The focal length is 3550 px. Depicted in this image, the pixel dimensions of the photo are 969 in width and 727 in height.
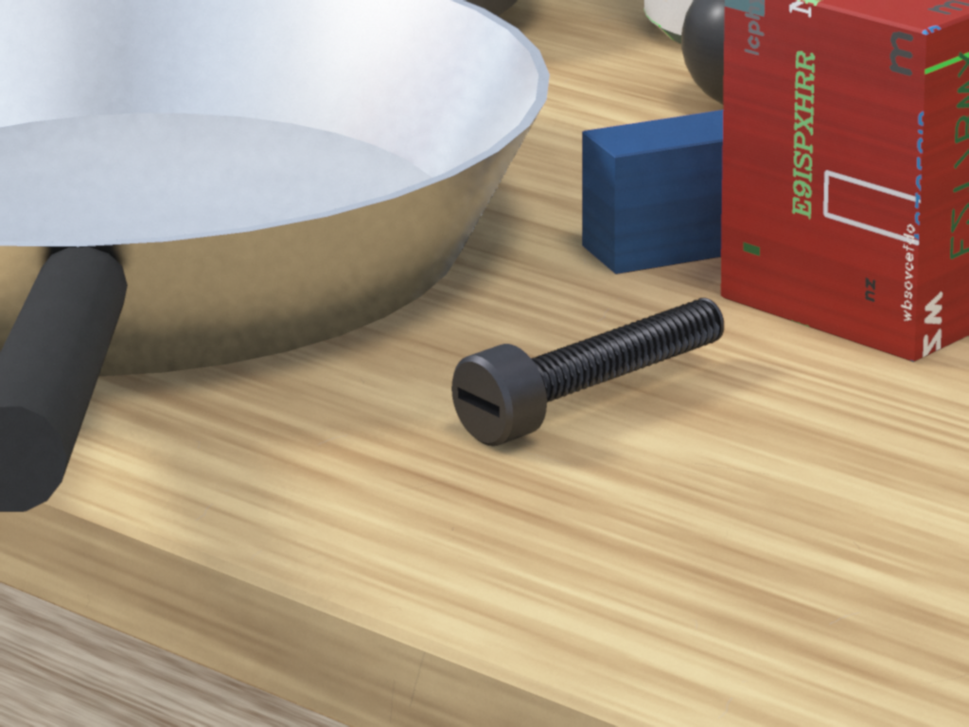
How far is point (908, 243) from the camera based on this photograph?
890 mm

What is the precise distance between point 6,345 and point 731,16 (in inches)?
9.11

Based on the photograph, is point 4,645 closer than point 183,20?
No

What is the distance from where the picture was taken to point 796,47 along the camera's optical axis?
897mm

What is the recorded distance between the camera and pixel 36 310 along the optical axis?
0.79 meters

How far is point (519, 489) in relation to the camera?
83.7 centimetres

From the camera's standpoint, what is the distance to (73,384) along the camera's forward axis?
74.0 centimetres

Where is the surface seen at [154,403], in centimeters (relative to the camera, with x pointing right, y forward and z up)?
(-8.2, 88.5, -1.0)

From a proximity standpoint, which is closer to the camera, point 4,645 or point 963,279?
point 963,279

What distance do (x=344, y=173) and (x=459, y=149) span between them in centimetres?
3.6

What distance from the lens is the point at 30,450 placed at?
2.302ft

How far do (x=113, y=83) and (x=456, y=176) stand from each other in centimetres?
20.2

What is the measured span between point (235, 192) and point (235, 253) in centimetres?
13.8

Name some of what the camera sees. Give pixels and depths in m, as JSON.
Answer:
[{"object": "block", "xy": [653, 192], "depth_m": 0.954}]

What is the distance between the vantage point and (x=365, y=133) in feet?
3.44

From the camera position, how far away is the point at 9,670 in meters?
2.75

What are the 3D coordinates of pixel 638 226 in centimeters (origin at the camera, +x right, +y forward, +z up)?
(4.1, 95.6, 3.7)
